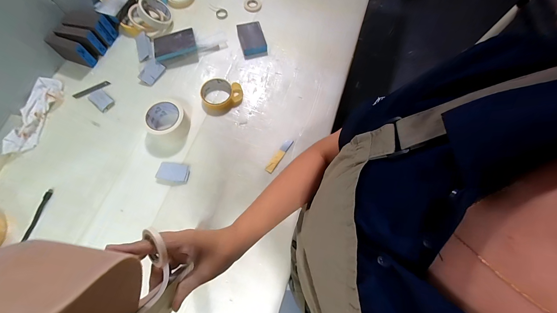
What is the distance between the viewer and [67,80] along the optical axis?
661 millimetres

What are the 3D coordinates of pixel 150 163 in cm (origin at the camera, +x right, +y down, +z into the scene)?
(-31.7, 1.6, 58.7)

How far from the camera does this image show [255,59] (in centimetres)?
69.0

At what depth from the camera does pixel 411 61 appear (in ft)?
5.04

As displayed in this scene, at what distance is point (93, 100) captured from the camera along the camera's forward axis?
0.64m

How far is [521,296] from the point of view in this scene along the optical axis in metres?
0.13

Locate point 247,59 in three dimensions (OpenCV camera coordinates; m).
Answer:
(-0.091, -0.284, 0.690)

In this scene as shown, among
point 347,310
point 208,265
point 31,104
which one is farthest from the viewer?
point 31,104

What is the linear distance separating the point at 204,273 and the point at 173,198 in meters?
0.32

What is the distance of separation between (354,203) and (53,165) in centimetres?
71.6

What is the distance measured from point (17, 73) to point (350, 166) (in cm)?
84.7

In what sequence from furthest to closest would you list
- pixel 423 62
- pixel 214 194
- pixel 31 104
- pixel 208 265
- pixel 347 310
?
pixel 423 62
pixel 31 104
pixel 214 194
pixel 208 265
pixel 347 310

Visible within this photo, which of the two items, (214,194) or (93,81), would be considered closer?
(214,194)

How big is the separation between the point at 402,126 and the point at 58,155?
0.76 metres

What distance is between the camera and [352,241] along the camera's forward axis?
0.20 meters

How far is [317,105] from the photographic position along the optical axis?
64.6 centimetres

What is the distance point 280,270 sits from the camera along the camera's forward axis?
517 millimetres

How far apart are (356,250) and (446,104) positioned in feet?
0.46

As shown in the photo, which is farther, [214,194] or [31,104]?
[31,104]

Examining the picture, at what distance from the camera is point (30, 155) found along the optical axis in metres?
0.58

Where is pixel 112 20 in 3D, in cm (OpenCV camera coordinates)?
(-48.2, -39.7, 68.9)

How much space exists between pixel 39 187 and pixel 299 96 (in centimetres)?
66.9
